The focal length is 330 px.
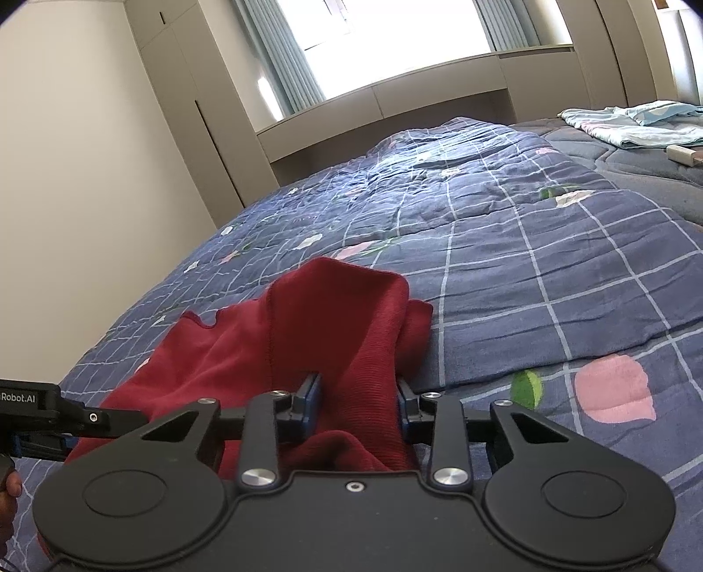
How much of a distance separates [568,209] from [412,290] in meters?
0.177

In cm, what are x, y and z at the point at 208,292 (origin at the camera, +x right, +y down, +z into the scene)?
(-23.3, -1.6, 48.4)

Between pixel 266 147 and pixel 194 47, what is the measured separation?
0.850 metres

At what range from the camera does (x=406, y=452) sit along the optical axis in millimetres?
116

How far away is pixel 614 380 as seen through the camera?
115 mm

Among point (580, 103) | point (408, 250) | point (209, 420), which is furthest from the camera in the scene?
point (580, 103)

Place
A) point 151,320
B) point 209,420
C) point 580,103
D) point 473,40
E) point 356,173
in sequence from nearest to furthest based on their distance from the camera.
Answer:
point 209,420, point 151,320, point 356,173, point 580,103, point 473,40

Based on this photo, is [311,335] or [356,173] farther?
[356,173]

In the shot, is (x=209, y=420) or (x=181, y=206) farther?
(x=181, y=206)

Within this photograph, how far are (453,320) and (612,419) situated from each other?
115 millimetres

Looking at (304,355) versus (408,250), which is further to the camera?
(408,250)

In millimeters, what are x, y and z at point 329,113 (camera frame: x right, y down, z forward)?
(-138, -997, 1528)

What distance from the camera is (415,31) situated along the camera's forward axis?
5.055ft

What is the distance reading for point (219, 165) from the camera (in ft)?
5.766

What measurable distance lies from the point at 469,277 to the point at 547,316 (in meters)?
0.073

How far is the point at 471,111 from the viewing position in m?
1.472

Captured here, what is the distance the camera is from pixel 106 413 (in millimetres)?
141

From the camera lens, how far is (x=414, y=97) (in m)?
1.410

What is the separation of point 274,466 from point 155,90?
7.809 feet

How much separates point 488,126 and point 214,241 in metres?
0.845

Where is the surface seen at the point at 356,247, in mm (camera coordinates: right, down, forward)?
(1, -61, 364)

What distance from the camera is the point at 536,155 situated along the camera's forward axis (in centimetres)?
40.8

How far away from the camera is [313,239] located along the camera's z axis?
0.486m
